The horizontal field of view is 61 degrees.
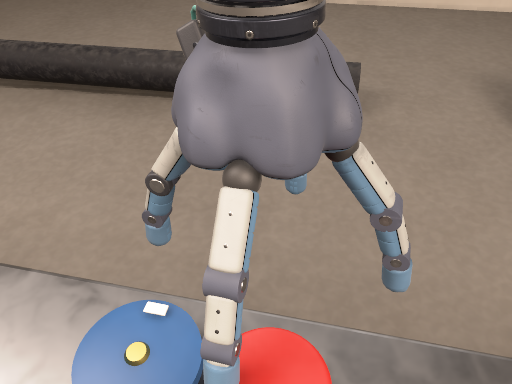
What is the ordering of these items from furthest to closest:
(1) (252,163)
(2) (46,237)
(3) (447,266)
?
(2) (46,237), (3) (447,266), (1) (252,163)

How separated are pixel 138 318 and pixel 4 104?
110.36 inches

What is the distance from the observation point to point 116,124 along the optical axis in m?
2.660

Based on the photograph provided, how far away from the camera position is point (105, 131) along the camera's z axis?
2609mm

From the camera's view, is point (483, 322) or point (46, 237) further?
point (46, 237)

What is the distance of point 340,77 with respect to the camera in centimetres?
21.0

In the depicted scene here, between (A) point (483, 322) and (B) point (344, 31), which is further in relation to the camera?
(B) point (344, 31)

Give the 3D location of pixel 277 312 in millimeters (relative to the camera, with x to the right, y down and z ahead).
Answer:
(84, 470, 1679)

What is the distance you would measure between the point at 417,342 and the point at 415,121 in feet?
7.025

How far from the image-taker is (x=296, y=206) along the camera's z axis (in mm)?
2096

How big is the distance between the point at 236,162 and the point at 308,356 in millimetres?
114

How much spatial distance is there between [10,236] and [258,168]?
2.158 metres

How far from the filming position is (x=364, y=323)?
1.633 metres

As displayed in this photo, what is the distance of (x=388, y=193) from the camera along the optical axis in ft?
0.772

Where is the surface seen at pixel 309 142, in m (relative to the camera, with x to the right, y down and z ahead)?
(0.024, -0.022, 0.192)

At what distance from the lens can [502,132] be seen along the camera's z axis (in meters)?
2.476

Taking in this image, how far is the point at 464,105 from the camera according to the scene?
269.1 cm

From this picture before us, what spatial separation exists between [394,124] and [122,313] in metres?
2.253

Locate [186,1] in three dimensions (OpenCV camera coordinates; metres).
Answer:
(-0.670, -1.836, 4.152)

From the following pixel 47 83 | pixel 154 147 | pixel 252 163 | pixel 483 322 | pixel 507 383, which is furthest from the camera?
pixel 47 83

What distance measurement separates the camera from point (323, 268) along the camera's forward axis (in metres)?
1.824

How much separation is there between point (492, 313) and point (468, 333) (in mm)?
144

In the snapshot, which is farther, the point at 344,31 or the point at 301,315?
the point at 344,31
